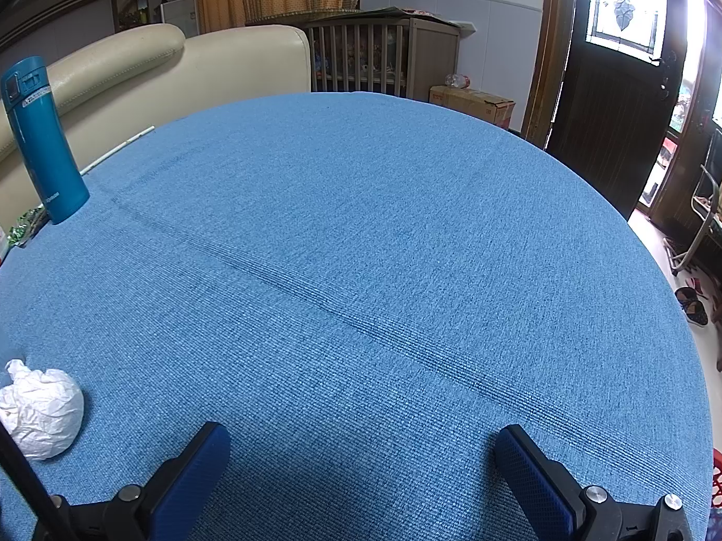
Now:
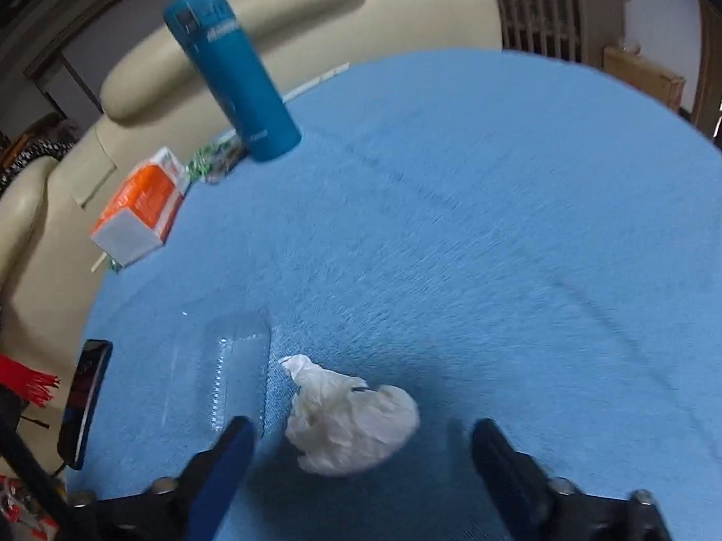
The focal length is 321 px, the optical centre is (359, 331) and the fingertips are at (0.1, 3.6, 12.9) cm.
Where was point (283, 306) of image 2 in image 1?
[35, 338]
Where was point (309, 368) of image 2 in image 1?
[20, 369]
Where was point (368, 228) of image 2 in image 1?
[101, 262]
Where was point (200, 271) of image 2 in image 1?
out of view
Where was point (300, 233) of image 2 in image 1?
[58, 276]
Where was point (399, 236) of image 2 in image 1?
[118, 263]
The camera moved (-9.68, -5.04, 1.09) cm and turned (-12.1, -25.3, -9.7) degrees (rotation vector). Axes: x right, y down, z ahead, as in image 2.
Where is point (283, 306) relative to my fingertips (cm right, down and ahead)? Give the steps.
Same point in image 1: (35, 338)
Lens distortion: too large to triangulate
Estimated depth ~ 20.8 cm
Right of the camera ~ -5.1 cm
Down from the camera ~ -1.7 cm
Offset = (right, down, depth) - fingertips = (-5.1, -1.7, 20.8) - (0.1, 3.6, 12.9) = (-5.2, -5.3, 7.9) cm
If I closed now, would that point be between the fingertips? no
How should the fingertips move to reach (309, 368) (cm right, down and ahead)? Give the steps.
Same point in image 1: (20, 369)
Lens distortion: significant, but it mostly cancels in the depth
With the camera's turn undone = (20, 369) rotated by (12.1, 25.3, 9.7) degrees = (236, 266)
Disparity in y = 266 - 368 = -102 px
Pixels from centre = 266 - 331 = -65 px
Depth = (focal length * move down - pixels from centre * move ahead) / disparity = (321 * (-5.04) - (-65) * 1.09) / (-102) = (-1617.84 - (-70.85)) / (-102) = -1546.99 / (-102) = 15.2 cm
Right of the camera = (x - centre x) * depth / focal length = (309 - 359) * 15.2 / 321 = -2.4 cm
Down from the camera = (y - centre y) * depth / focal length = (368 - 331) * 15.2 / 321 = 1.8 cm
Offset = (right, down, depth) - fingertips = (-2.4, 1.8, 15.2) - (0.1, 3.6, 12.9) = (-2.5, -1.8, 2.3) cm
If I closed now, would that point be between the fingertips? no
